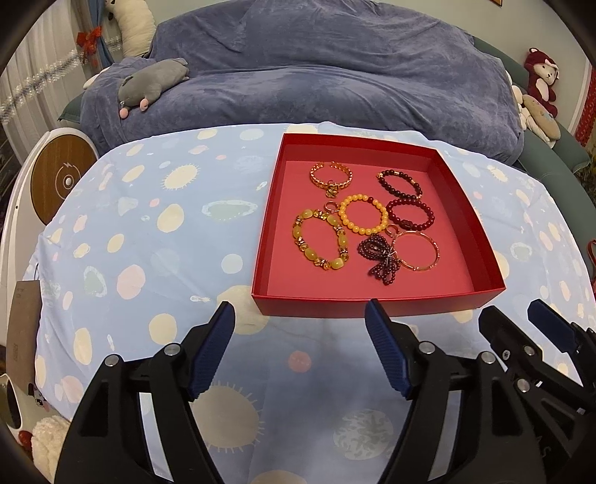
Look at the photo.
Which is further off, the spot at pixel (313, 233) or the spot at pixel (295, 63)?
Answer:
spot at pixel (295, 63)
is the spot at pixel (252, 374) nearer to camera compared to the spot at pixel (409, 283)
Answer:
Yes.
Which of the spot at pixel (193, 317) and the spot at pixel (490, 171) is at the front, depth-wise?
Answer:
spot at pixel (193, 317)
